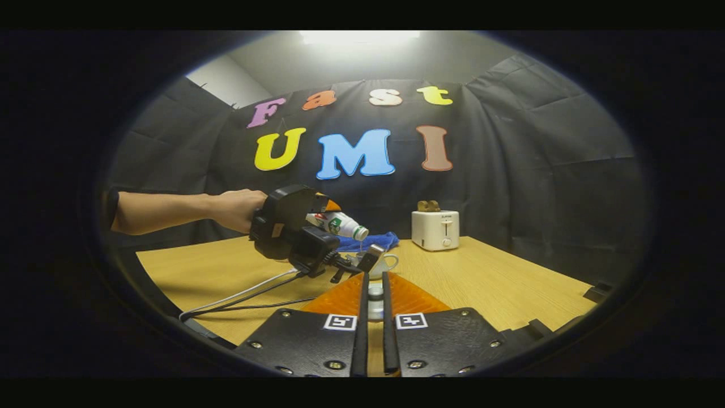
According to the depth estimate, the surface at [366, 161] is seven hundred seventy-three millimetres from the camera.
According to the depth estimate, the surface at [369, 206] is seven hundred ninety-six millimetres from the camera.
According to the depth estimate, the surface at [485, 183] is seven hundred millimetres from the camera.
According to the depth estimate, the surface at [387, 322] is seventy-two millimetres from the camera.
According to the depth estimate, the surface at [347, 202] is seven hundred ninety-eight millimetres from the camera.
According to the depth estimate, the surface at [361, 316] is seventy-nine millimetres from the camera.
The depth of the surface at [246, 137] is seven hundred twenty millimetres.
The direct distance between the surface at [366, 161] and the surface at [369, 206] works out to two hundred forty-five millimetres.
